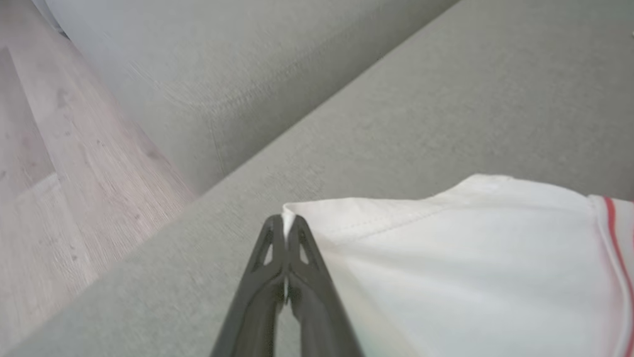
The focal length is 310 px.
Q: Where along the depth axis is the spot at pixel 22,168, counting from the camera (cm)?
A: 81.1 cm
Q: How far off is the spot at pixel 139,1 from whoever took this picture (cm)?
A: 49.1 cm
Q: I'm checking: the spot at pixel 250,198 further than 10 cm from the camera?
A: yes
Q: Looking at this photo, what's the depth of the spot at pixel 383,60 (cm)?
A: 30.8 cm
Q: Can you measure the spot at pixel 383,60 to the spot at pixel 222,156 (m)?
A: 0.206 m
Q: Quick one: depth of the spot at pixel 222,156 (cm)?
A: 36.7 cm
